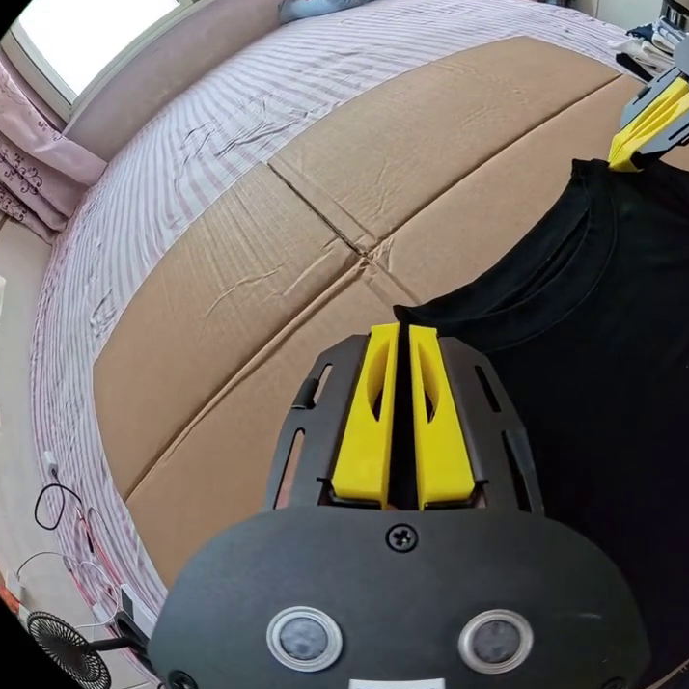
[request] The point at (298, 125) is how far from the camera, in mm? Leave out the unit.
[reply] 461
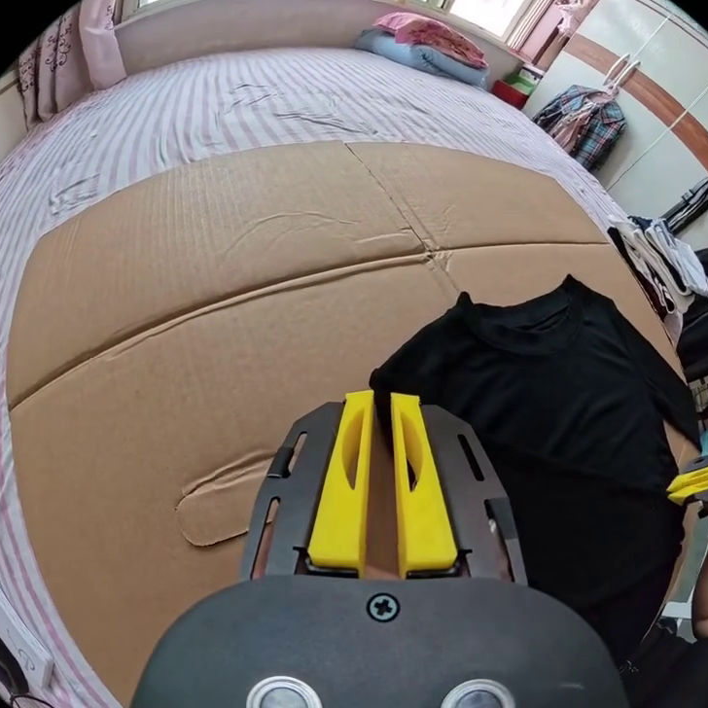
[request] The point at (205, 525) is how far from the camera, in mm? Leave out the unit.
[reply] 175
